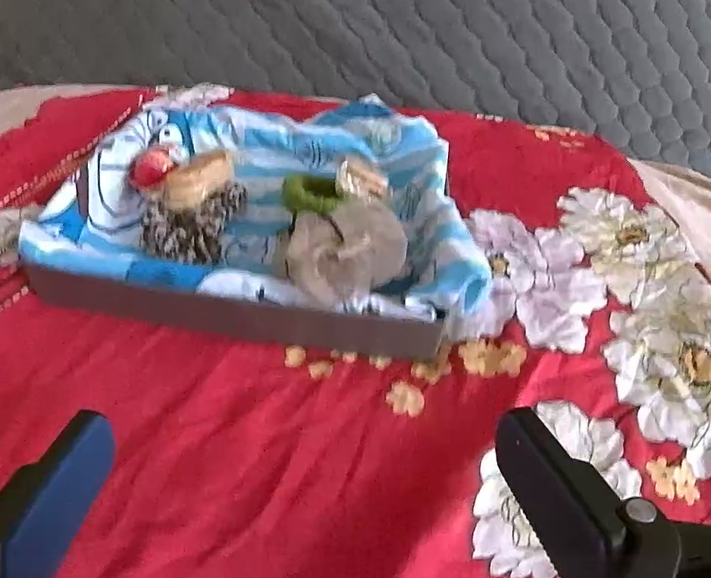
<question>the depth at the spot at pixel 522,488? Use cm.</question>
<answer>9.6</answer>
<question>Camera-to-spot at pixel 593,149 range? Use cm.</question>
<answer>49.4</answer>
<question>If you measured straight from the spot at pixel 660,447 to the spot at pixel 593,149 with a ruler, what would you get? Use cm.</question>
<answer>38.5</answer>
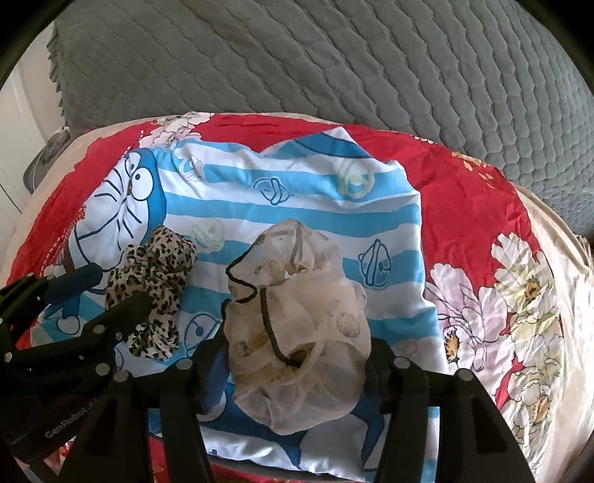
<question>the depth at the spot at pixel 489,270? Use cm.</question>
<answer>16.9</answer>
<question>Camera-to-spot at pixel 186,195 range? Use cm.</question>
<answer>20.9</answer>
<question>If you measured straight from the spot at pixel 194,185 to the spot at pixel 489,270 with a ruler, what would you get? Use cm.</question>
<answer>31.1</answer>
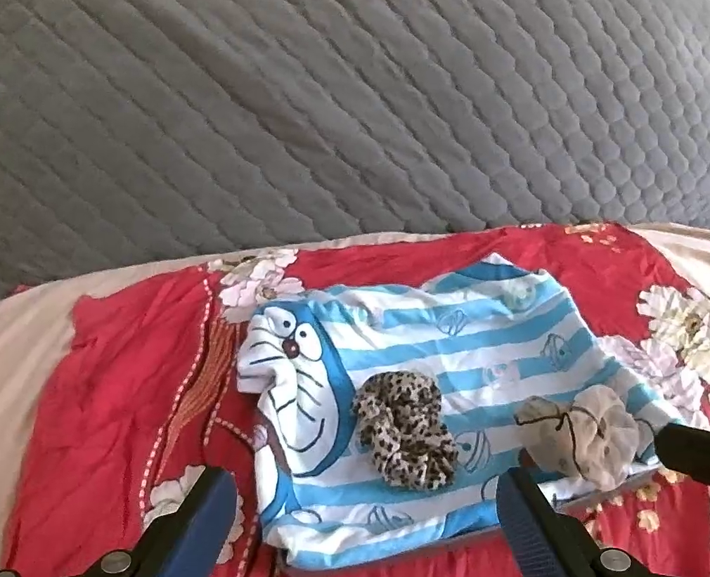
<question>the depth at the spot at pixel 129,509? Use cm.</question>
<answer>26.8</answer>
<question>Camera-to-spot at pixel 173,108 range? Use cm.</question>
<answer>49.2</answer>
<question>If you measured straight from the spot at pixel 668,187 to the spot at pixel 129,509 with a ruler, what would you get? Use cm.</question>
<answer>97.5</answer>
